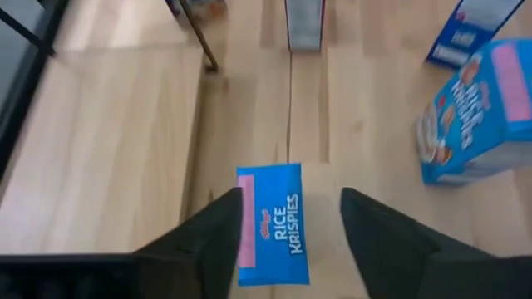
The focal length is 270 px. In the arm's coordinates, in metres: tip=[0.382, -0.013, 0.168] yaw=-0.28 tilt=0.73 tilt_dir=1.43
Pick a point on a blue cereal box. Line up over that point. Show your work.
Blue cereal box: at (474, 127)
Spot straight below the gripper: (297, 216)
Gap right in the image: about 0.128 m
Gap up in the image: about 0.064 m
Image right, in the arm's axes = (cos(yaw), sin(yaw)) = (cos(-0.28), sin(-0.28)) = (0.961, -0.276)
Image up, in the arm's axes = (-sin(yaw), cos(yaw)) = (0.276, 0.961)
Move = gap right * image right + gap up * image up = 0.128 * (0.961, -0.276) + 0.064 * (0.276, 0.961) = (0.141, 0.026) m
Target = tip + move = (0.382, -0.013) + (0.141, 0.026) = (0.523, 0.013) m
Length of the move = sqrt(0.141^2 + 0.026^2) = 0.143 m
Already lined up (within 0.02 m)? 0.143 >= 0.02, so no
